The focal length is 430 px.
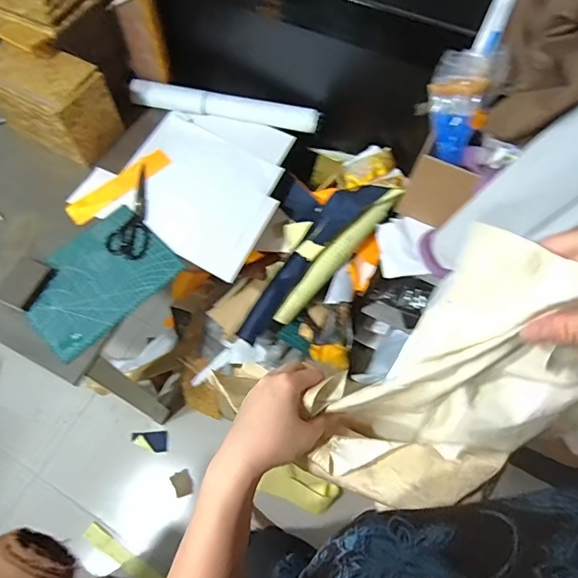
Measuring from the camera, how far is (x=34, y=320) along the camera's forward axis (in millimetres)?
803

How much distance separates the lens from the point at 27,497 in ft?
4.230

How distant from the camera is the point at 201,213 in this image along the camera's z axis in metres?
0.952

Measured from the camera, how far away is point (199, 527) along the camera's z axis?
349 mm

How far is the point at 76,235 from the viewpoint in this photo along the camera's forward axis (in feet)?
2.904

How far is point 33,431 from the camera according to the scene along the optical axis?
1.363 m

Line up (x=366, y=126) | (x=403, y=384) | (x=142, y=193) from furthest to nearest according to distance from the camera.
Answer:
(x=366, y=126) > (x=142, y=193) > (x=403, y=384)

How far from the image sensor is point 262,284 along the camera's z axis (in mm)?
1032

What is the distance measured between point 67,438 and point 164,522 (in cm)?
42.6

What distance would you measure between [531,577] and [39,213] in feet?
3.278

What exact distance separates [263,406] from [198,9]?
0.995m

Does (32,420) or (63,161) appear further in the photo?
(32,420)

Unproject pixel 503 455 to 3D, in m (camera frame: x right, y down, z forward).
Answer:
(0.186, 0.145, 0.387)

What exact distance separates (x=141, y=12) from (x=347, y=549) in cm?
103.1

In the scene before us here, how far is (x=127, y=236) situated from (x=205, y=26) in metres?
0.557

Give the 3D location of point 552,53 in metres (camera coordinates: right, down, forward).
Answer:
(0.342, -0.306, 0.595)

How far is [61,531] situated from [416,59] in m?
1.547

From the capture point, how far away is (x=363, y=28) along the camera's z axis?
31.93 inches

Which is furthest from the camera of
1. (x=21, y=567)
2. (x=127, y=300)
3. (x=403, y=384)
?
(x=127, y=300)

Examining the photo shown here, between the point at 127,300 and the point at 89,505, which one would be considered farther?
the point at 89,505

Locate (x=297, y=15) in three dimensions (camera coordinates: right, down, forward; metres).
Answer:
(0.015, -0.527, 0.854)

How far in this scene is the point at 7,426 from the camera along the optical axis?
4.493 feet

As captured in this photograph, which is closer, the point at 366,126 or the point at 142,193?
the point at 142,193
